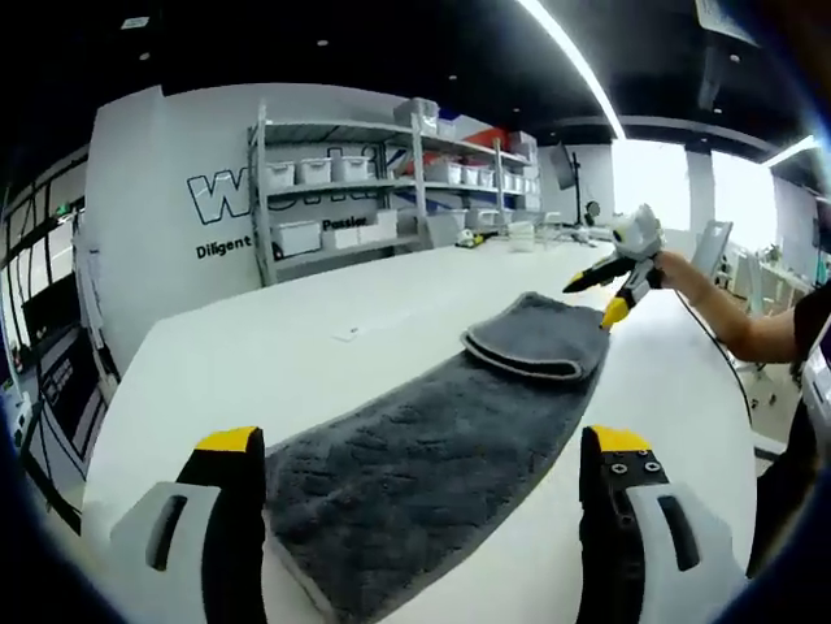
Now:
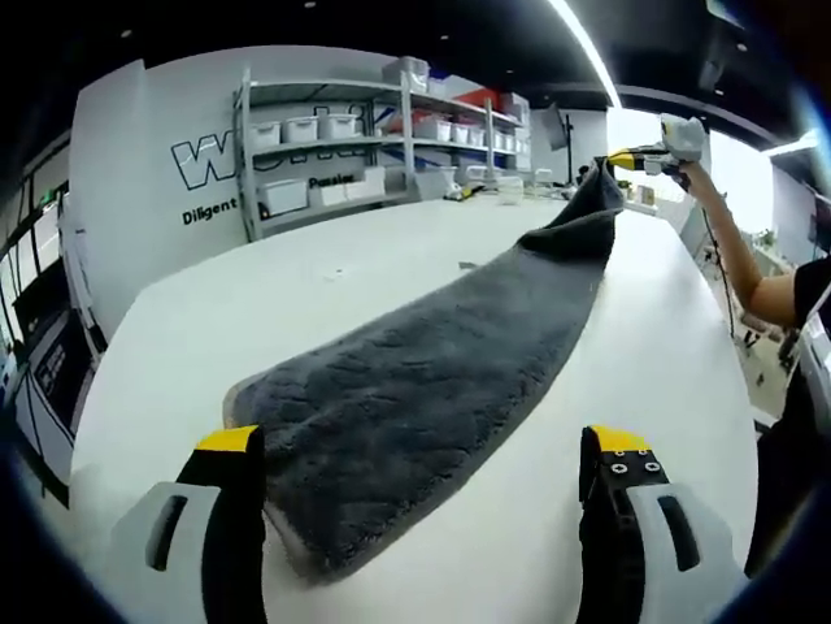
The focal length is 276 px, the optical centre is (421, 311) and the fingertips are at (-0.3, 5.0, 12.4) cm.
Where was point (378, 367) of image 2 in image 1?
[395, 444]
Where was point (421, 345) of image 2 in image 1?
[435, 422]
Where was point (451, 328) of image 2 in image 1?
[464, 403]
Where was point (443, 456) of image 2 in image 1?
[455, 532]
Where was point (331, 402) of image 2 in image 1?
[351, 478]
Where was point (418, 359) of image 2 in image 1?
[433, 437]
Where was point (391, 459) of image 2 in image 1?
[408, 533]
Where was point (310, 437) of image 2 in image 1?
[333, 512]
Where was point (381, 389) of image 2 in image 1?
[398, 467]
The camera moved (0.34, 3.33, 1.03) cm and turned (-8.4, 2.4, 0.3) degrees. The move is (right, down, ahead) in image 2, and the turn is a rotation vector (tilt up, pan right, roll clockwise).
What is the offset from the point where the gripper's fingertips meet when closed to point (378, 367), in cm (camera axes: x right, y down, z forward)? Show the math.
Match in image 1: (395, 444)
Lens distortion: too large to triangulate
Estimated depth ≈ 20.2 cm
Right of the camera = (x - centre x) × depth / focal length = (378 - 421) × 20.2 / 276 = -3.1 cm
Down from the camera = (y - centre y) × depth / focal length = (367 - 311) × 20.2 / 276 = 4.1 cm
Offset = (right, down, depth) - fingertips = (-3.1, 4.1, 20.2) - (-0.3, 5.0, 12.4) = (-2.8, -0.9, 7.8) cm
Between the fingers? no
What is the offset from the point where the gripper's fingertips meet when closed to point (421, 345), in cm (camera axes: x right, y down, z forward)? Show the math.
Match in image 1: (435, 422)
Lens distortion: too large to triangulate
Estimated depth ≈ 22.9 cm
Right of the camera = (x - centre x) × depth / focal length = (421 - 421) × 22.9 / 276 = 0.0 cm
Down from the camera = (y - centre y) × depth / focal length = (345 - 311) × 22.9 / 276 = 2.8 cm
Offset = (right, down, depth) - fingertips = (0.0, 2.8, 22.9) - (-0.3, 5.0, 12.4) = (0.3, -2.2, 10.5) cm
Between the fingers? no
